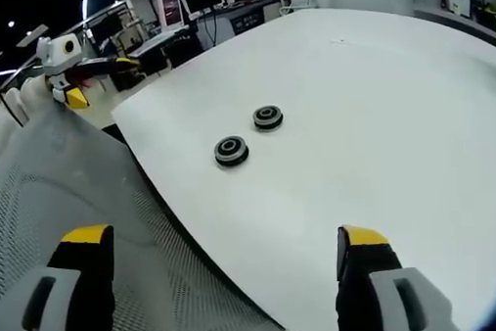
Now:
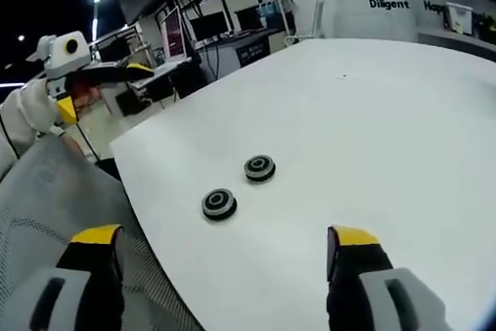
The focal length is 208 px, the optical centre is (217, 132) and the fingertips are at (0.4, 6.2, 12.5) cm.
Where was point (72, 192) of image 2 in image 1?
[79, 153]
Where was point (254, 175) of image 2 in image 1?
[263, 123]
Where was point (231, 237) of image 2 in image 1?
[244, 185]
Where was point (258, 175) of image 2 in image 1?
[267, 123]
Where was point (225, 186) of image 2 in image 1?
[237, 134]
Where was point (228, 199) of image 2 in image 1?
[240, 146]
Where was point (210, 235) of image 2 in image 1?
[224, 181]
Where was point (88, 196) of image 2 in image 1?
[94, 157]
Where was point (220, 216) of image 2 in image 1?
[232, 162]
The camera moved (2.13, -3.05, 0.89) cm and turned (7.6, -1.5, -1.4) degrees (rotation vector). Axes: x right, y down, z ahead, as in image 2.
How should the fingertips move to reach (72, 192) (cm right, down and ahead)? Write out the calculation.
Match in image 1: (79, 153)
Lens distortion: too large to triangulate
Depth ≈ 24.7 cm
Right of the camera ≈ -21.7 cm
Down from the camera ≈ 9.0 cm
From the fingertips = (right, down, depth) − fingertips = (-21.7, 9.0, 24.7) − (0.4, 6.2, 12.5) = (-22.1, 2.8, 12.2) cm
Between the fingers? no
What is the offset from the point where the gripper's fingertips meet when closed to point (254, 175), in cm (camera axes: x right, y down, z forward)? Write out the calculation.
Match in image 1: (263, 123)
Lens distortion: too large to triangulate
Depth ≈ 26.8 cm
Right of the camera ≈ 4.9 cm
Down from the camera ≈ 5.7 cm
From the fingertips = (right, down, depth) − fingertips = (4.9, 5.7, 26.8) − (0.4, 6.2, 12.5) = (4.5, -0.5, 14.3) cm
Between the fingers? no
